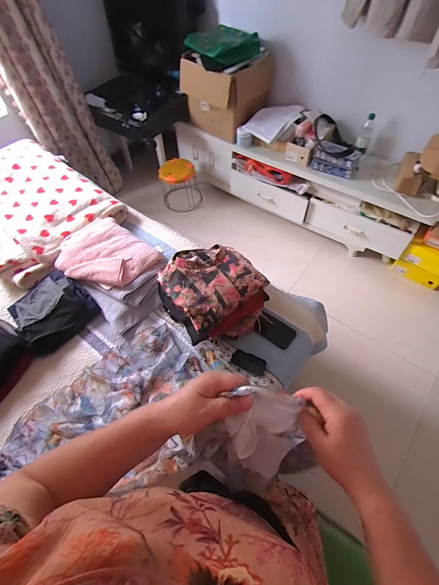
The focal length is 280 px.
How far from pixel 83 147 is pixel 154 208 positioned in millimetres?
592

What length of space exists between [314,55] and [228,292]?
6.249 ft

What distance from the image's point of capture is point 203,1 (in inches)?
60.54

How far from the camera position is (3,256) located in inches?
43.76

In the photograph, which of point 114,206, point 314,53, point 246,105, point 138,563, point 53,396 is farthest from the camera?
point 314,53

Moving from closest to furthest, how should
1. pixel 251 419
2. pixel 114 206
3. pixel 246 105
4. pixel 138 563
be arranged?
pixel 138 563 → pixel 251 419 → pixel 114 206 → pixel 246 105

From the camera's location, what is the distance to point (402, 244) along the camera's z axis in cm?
148.1

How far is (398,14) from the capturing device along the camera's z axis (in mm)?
1068

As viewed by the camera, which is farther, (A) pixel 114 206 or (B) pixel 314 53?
(B) pixel 314 53

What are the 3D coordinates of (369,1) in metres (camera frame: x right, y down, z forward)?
(0.588, -1.143, 1.101)

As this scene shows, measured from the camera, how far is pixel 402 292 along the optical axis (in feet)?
5.253

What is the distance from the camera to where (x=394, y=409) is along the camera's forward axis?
51.53 inches

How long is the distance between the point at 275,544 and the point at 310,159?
163.9 cm

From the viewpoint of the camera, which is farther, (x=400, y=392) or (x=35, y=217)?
(x=400, y=392)

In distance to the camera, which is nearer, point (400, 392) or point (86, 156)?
point (400, 392)

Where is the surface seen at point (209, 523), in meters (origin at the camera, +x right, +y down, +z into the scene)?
(-0.008, 0.196, 0.238)

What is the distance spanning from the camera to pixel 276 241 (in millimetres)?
1891

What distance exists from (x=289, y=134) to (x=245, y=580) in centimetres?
179.6

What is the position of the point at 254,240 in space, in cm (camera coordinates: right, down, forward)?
(23.6, -34.8, 189.2)

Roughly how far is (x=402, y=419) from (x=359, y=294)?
0.691 m

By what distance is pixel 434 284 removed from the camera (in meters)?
1.523

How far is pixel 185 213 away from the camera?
2.044m

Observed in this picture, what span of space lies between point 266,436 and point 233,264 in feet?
1.882
